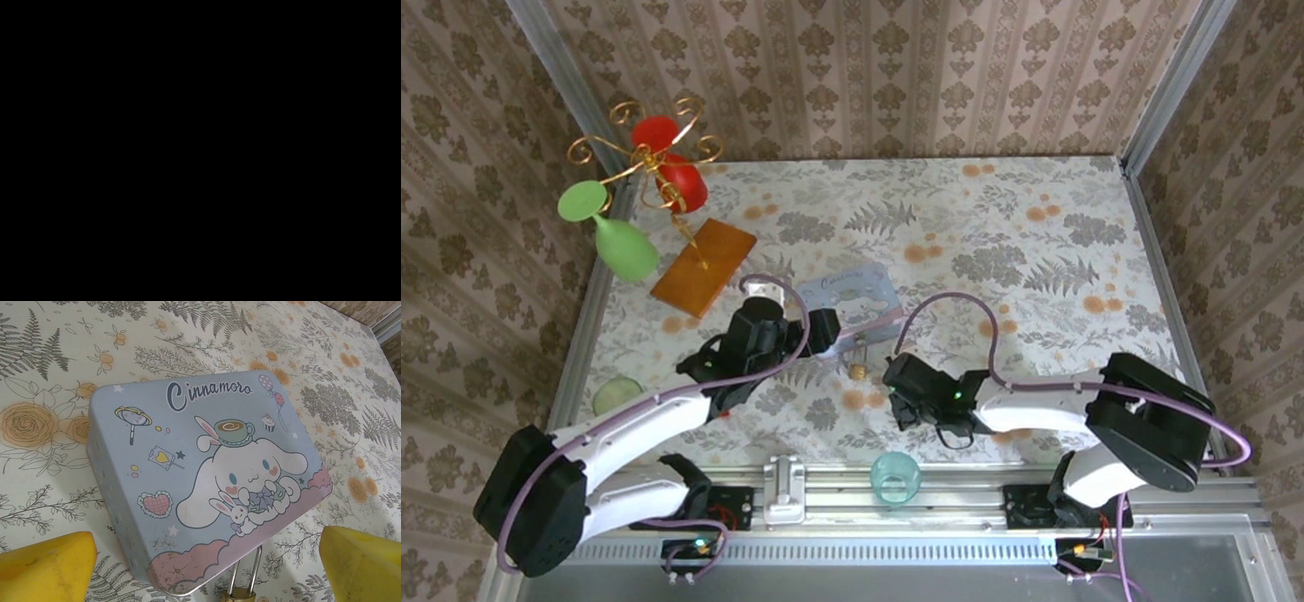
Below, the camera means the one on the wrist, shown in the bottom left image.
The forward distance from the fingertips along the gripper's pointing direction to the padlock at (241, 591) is 6.0 centimetres.
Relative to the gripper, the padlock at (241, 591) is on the right.
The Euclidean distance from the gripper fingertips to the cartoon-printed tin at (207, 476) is 6.7 centimetres.
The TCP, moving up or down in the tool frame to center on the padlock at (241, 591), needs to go 11.9 centimetres down.
